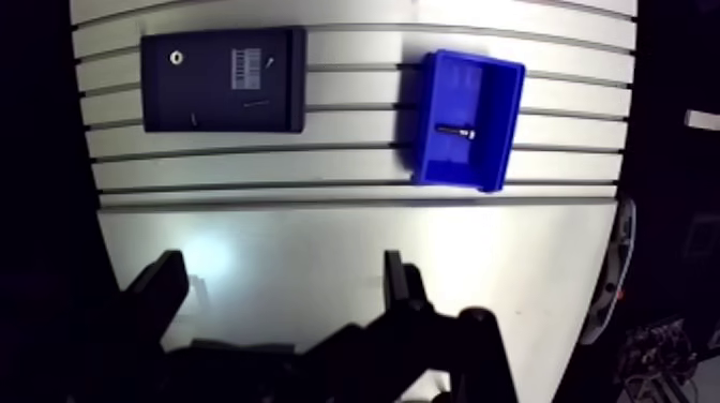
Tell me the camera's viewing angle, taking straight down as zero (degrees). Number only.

21

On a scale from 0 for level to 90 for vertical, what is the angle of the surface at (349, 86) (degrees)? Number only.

0

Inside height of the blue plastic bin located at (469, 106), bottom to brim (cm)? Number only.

7.2

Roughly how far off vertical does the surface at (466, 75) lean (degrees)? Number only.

88

